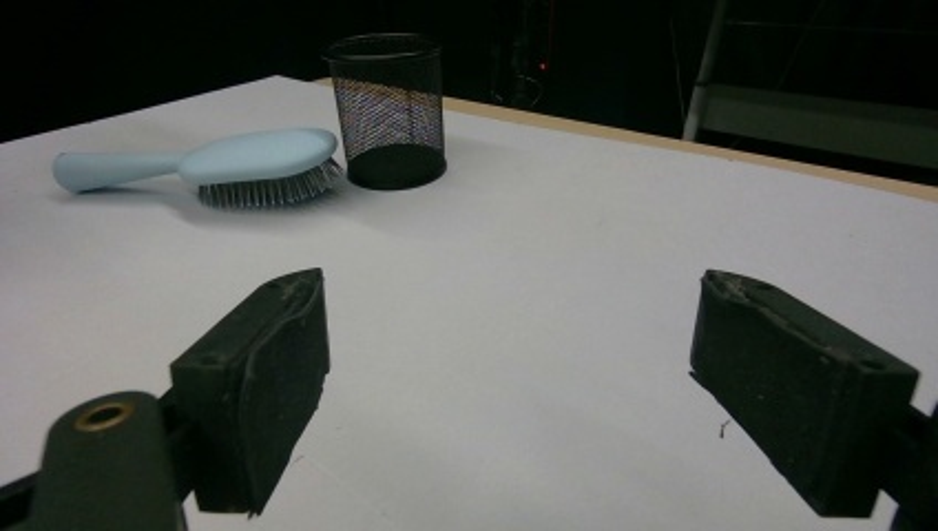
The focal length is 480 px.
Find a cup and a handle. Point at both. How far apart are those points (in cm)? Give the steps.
Cup: at (381, 63), depth ~ 31.5 cm
Handle: at (87, 171), depth ~ 36.3 cm
Gap across the image ~ 24.1 cm
Depth gap = 36.3 - 31.5 = 4.8 cm
Distance = sqrt(gap across the image**2 + depth gap**2) = sqrt(24.1**2 + 4.8**2) = 24.6 cm
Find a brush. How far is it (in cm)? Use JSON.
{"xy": [264, 169], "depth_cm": 32.7}
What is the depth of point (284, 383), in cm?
7.4
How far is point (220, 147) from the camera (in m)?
0.349
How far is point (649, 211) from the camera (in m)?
0.335
